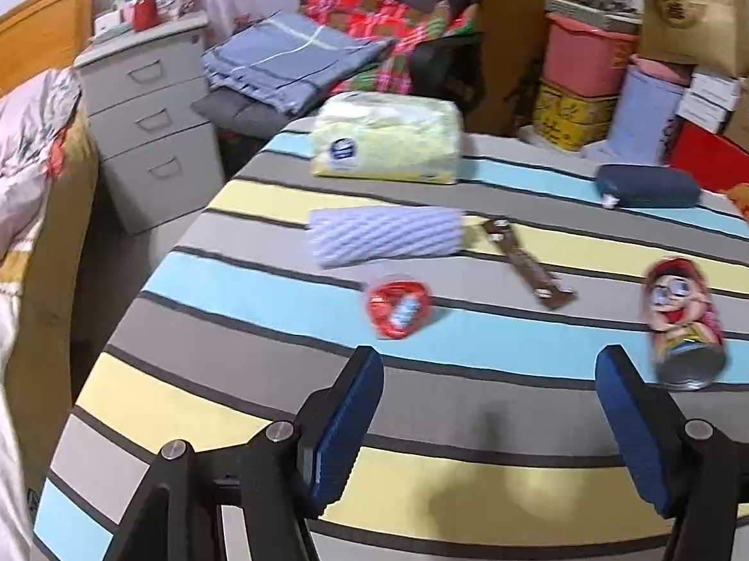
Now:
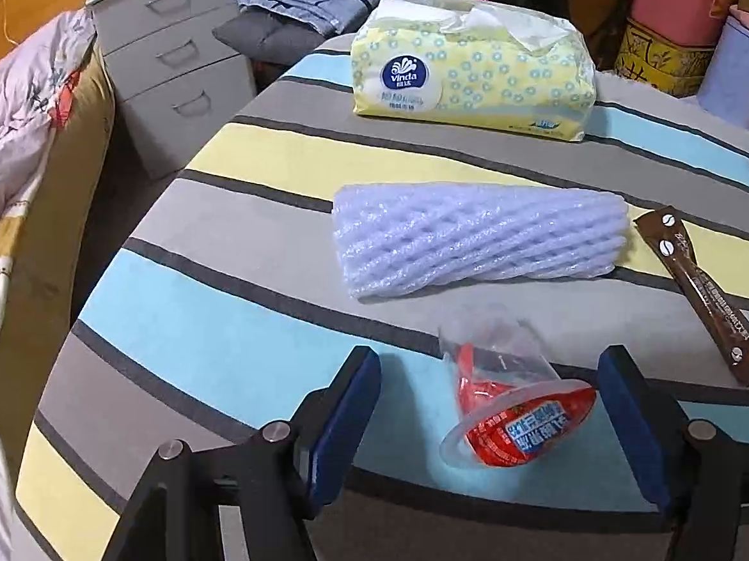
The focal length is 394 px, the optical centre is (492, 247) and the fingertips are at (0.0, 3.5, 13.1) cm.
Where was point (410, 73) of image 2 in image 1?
[347, 148]
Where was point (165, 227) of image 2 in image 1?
[203, 238]
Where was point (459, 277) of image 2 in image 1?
[371, 255]
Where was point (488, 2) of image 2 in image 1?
[396, 94]
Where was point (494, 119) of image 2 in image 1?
[398, 174]
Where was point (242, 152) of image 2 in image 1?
[246, 197]
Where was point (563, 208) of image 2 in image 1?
[424, 216]
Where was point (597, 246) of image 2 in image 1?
[444, 235]
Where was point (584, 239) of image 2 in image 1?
[436, 231]
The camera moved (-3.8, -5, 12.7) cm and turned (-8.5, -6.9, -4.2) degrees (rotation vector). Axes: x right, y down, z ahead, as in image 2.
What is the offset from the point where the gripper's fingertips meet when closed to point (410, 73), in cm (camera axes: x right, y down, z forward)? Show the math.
In image 1: (347, 148)
Lens distortion: too large to triangulate
Depth by eye ≈ 18.3 cm
Right of the camera ≈ -4.1 cm
Down from the camera ≈ -8.8 cm
From the fingertips = (right, down, depth) - fingertips = (-4.1, -8.8, 18.3) - (0.0, 3.5, 13.1) = (-4.1, -12.3, 5.2) cm
Between the fingers? no
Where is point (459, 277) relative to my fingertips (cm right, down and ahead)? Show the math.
In image 1: (371, 255)
Lens distortion: small
With the camera's turn undone = (371, 255) rotated by (8.5, 6.9, 4.2) degrees = (422, 190)
Shift in y = 190 - 277 = -87 px
Pixels from centre = 190 - 247 = -57 px
Depth = (focal length · move down - pixels from centre · move ahead) / shift = (394 · (-5) - (-57) · 12.7) / (-87) = (-1970 - (-723.9)) / (-87) = -1246.1 / (-87) = 14.3 cm
Right of the camera = (x - centre x) · depth / focal length = (459 - 492) · 14.3 / 394 = -1.2 cm
Down from the camera = (y - centre y) · depth / focal length = (277 - 247) · 14.3 / 394 = 1.1 cm
From the fingertips = (right, down, depth) - fingertips = (-1.2, 1.1, 14.3) - (0.0, 3.5, 13.1) = (-1.2, -2.4, 1.2) cm
Between the fingers? no
